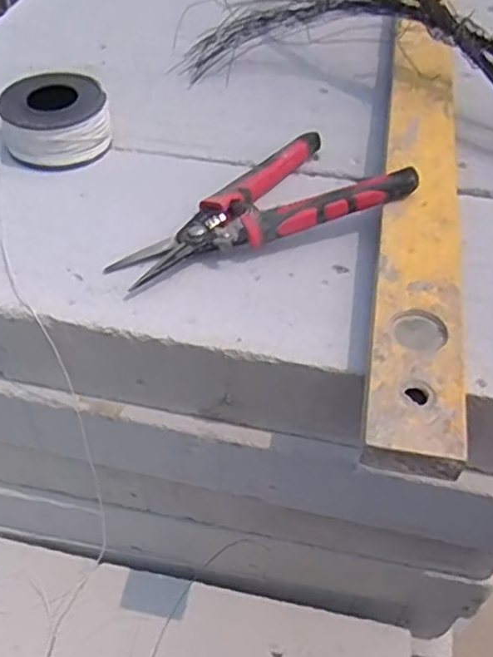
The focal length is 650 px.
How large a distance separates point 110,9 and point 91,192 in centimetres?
31.5

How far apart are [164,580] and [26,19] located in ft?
1.962

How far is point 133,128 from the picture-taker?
57.5cm

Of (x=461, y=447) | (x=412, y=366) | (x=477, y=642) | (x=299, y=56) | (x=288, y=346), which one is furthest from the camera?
(x=477, y=642)

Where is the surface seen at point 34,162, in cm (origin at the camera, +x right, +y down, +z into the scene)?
(-16.8, -13.0, 52.1)

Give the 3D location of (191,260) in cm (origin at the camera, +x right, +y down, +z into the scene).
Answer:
(-3.6, -4.4, 43.4)

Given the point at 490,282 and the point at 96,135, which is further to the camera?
the point at 96,135

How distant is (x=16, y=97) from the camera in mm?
522

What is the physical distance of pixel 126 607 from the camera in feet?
1.874

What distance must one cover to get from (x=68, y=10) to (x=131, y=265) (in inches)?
16.67

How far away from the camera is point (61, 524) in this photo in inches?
23.65

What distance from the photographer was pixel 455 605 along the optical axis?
0.567 meters

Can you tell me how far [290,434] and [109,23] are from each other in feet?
1.632

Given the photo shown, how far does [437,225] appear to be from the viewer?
1.465 ft

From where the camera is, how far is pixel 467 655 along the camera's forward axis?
1.258m

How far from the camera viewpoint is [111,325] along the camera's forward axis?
404 millimetres

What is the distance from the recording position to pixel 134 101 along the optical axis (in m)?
0.606

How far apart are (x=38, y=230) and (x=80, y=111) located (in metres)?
0.110

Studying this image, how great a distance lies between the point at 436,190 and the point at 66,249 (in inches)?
10.32

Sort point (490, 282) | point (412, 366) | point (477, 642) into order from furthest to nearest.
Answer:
1. point (477, 642)
2. point (490, 282)
3. point (412, 366)

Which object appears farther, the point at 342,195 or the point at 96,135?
the point at 96,135

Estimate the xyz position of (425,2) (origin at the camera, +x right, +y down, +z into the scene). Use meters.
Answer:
(0.141, -0.258, 0.550)

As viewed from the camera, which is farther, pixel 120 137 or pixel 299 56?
pixel 299 56
